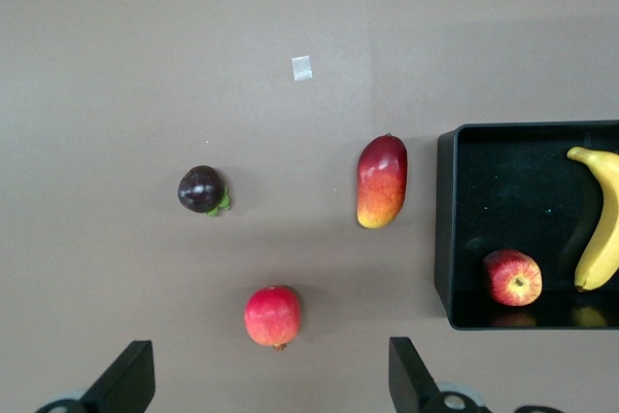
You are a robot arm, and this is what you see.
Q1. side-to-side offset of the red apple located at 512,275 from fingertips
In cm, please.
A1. 27.6 cm right or so.

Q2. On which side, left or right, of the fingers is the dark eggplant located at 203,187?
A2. Pretty sure it's left.

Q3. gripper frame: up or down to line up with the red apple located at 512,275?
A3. Go down.

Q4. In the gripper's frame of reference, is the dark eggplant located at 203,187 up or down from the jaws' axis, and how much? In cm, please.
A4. It's 4.3 cm up in the gripper's frame.

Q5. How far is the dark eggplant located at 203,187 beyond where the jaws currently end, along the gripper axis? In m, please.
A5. Looks like 0.350 m.

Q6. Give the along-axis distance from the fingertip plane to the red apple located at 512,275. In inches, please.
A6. I'd say 12.9 in.

